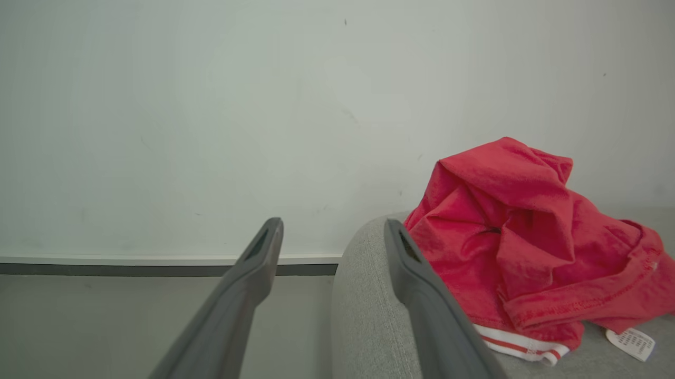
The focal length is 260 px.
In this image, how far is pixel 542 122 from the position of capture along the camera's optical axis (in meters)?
0.539

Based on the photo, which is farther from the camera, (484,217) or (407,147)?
(407,147)

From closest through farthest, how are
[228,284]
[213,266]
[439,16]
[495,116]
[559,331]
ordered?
[228,284]
[559,331]
[439,16]
[495,116]
[213,266]

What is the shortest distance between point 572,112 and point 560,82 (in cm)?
7.9

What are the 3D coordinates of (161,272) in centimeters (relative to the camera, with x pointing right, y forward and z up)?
(-45.9, 67.4, -16.5)

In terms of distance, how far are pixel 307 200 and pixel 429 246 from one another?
41.7 centimetres

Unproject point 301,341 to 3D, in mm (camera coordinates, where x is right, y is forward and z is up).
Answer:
(-75, 553, -283)

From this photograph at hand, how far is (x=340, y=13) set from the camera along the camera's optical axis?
43.3 cm

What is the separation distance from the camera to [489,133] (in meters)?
0.547

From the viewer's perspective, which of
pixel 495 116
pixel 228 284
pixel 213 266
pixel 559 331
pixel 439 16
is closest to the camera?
pixel 228 284

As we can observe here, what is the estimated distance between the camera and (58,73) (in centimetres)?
44.4

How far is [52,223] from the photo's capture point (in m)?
0.589

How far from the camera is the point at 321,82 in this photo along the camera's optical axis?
1.587 feet

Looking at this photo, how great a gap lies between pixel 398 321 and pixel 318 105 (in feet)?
1.373

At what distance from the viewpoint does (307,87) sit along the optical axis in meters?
0.486

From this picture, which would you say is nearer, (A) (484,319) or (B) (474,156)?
(A) (484,319)

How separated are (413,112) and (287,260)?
18.00 inches

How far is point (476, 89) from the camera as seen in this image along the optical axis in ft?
1.650

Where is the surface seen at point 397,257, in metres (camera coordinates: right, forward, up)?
(0.021, 0.088, -0.016)

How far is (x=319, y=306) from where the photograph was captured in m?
0.636

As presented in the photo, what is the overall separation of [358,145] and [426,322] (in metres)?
0.507

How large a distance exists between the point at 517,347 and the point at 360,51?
484 millimetres

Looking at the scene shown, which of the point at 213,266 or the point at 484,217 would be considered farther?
the point at 213,266
